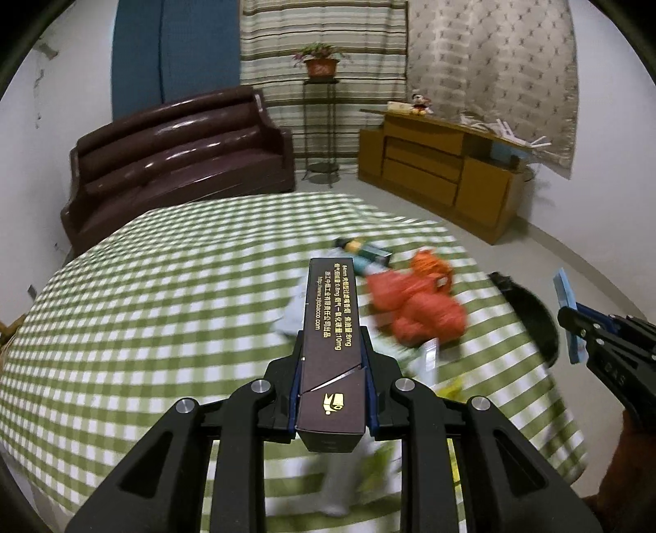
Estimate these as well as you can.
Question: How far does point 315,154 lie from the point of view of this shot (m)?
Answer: 1.97 m

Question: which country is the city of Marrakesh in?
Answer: Morocco

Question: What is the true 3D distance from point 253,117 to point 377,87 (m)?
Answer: 1.09 m

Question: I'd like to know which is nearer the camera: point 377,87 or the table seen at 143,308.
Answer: the table seen at 143,308

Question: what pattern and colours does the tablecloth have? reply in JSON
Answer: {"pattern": "gingham check", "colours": ["green", "white"]}

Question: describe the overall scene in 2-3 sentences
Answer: A wide-angle view of a living room, with a cloth-covered table filling the middle and a few small items and plastic bags on it. Behind it are a dark brown leather-look sofa, a wooden cabinet with drawers, curtains and a potted plant on a tall stand. Black gripper parts show in the foreground and at the right edge.

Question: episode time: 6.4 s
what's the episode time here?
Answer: 6.4 s

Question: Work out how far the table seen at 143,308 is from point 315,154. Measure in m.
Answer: 2.04 m

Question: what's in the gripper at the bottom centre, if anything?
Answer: It's holding a dark brown, narrow box with gold printing between its jaws.

